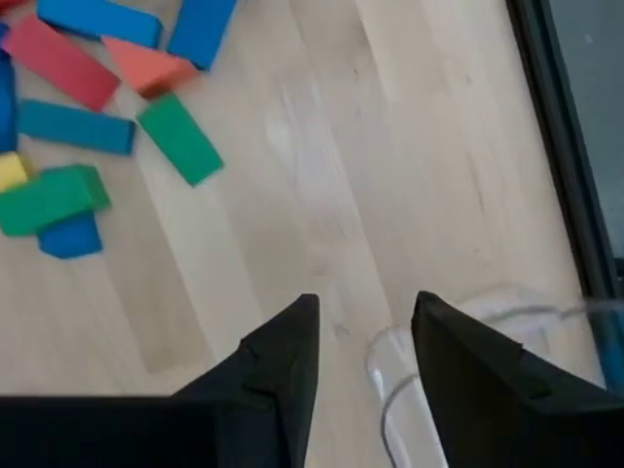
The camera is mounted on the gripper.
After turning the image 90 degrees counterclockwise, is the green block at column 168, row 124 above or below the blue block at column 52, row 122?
above
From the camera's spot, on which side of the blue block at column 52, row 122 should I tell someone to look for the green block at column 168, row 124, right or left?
right
